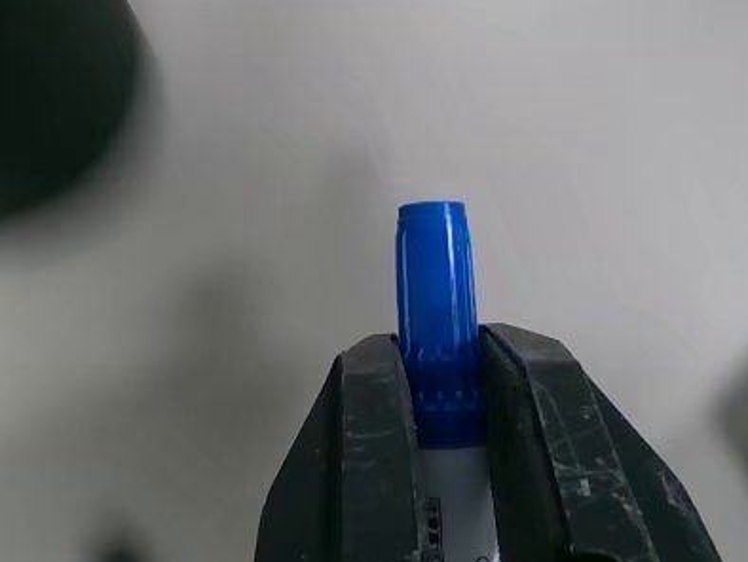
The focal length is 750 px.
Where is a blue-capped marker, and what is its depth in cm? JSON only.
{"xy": [435, 308], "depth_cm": 10.0}
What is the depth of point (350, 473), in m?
0.070
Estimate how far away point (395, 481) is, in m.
0.068
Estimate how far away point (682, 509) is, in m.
0.065
